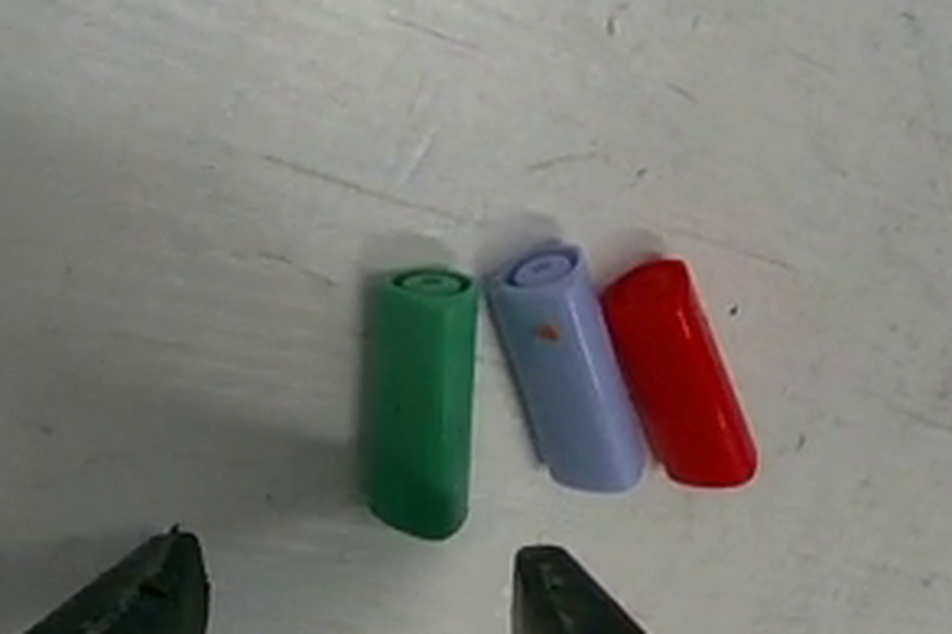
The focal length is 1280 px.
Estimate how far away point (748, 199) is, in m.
0.165
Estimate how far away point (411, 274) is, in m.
0.148
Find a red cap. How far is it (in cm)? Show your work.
Position in the image: (693, 417)
Endpoints: (634, 395), (722, 363)
Size in the image = sqrt((722 - 634)^2 + (395 - 363)^2) = 94 px
True size: about 1.2 cm
Depth = focal length * true size / size in the image = 1280 * 1.2 / 94 = 16.3 cm
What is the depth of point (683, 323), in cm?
15.7
